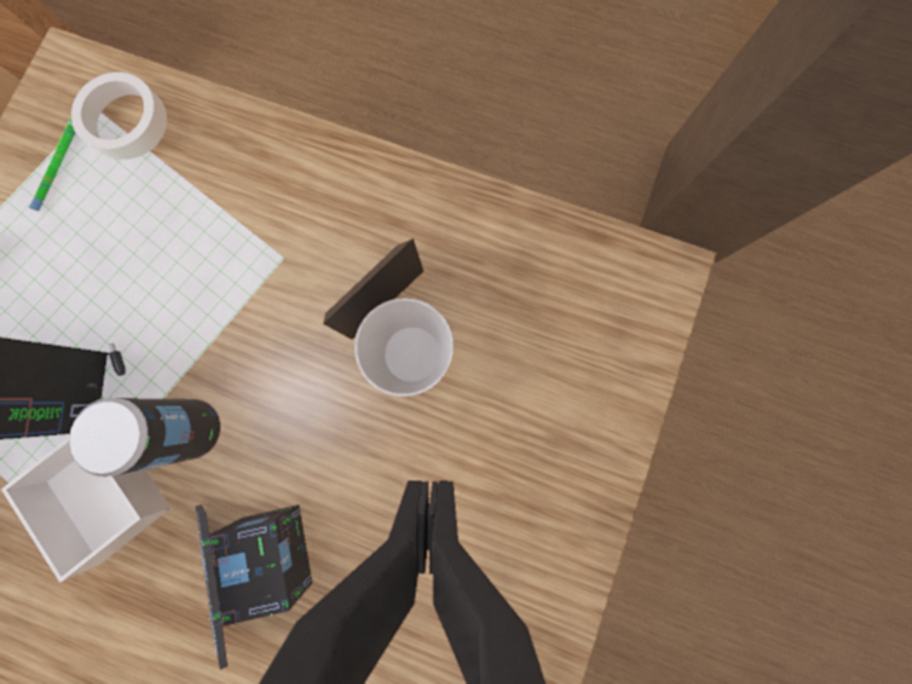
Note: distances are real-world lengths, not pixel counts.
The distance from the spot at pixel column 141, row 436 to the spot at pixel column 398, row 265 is 265 mm.
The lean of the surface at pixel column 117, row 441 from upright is 90 degrees.
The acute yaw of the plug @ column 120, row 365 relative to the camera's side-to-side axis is 66 degrees.
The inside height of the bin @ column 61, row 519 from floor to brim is 44 mm.
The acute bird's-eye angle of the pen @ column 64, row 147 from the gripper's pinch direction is 73 degrees.
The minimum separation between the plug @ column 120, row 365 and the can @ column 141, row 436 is 67 mm.
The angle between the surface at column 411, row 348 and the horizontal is 0 degrees.
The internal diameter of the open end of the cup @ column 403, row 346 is 91 mm.
